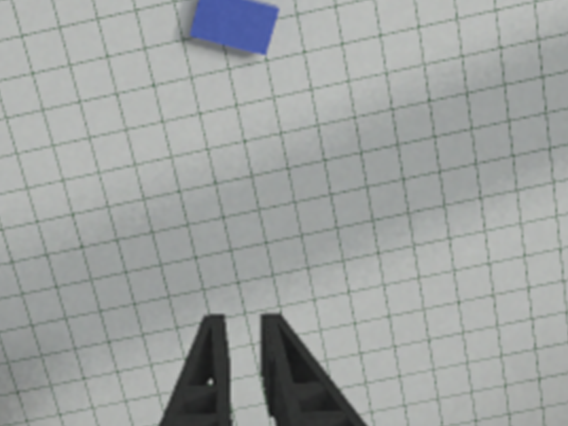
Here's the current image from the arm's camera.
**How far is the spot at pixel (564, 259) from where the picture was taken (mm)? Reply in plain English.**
It's about 373mm away.

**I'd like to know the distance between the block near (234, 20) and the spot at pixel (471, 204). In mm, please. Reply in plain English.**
Roughly 130mm.

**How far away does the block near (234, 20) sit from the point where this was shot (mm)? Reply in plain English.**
That's 307mm.

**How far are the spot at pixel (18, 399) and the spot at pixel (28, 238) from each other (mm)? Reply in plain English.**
roughly 78mm

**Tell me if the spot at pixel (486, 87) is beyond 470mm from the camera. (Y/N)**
N.

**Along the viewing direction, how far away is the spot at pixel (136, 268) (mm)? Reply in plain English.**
I'd estimate 353mm.

